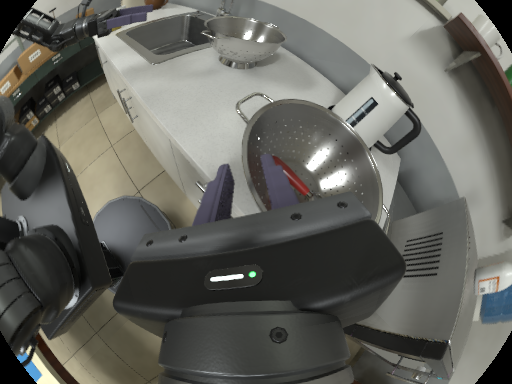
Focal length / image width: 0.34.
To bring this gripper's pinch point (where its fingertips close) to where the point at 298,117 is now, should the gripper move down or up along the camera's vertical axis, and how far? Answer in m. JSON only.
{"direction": "up", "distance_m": 0.106}

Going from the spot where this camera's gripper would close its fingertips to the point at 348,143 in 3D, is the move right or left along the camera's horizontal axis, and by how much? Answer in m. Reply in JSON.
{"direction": "right", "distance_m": 0.182}

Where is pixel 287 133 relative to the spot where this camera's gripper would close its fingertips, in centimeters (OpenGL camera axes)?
(6.6, 8.2, -11.9)

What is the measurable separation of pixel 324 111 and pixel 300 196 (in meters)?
0.160

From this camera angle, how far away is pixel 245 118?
21.1 centimetres

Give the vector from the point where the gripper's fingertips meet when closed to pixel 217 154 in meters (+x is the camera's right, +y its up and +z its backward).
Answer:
(-0.063, 0.046, -0.135)

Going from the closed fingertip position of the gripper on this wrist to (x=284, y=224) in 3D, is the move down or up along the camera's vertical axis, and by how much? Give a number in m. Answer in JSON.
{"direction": "down", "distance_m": 0.037}

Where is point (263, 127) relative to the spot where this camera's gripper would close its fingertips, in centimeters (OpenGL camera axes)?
(2.1, 7.5, -7.2)

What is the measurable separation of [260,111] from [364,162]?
0.205 meters

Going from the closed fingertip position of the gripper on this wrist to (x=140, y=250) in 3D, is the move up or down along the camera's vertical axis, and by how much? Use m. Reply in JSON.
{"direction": "down", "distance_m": 0.053}

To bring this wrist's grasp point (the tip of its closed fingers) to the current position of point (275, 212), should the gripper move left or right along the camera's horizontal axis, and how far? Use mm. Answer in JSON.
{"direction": "right", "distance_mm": 18}

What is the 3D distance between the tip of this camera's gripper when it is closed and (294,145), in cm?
17.3

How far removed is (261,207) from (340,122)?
22.4 centimetres

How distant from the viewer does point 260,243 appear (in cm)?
6.1

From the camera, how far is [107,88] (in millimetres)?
1244

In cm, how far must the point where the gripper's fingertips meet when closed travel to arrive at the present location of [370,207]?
21.2

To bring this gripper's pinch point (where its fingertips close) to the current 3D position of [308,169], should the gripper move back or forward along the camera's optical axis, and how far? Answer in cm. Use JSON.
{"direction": "forward", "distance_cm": 15.5}

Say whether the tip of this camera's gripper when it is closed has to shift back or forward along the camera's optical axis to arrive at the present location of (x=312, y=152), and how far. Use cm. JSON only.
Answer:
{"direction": "forward", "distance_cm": 14.4}

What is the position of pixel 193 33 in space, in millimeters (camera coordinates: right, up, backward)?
(-345, 875, -643)

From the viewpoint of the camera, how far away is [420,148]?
44.6 centimetres
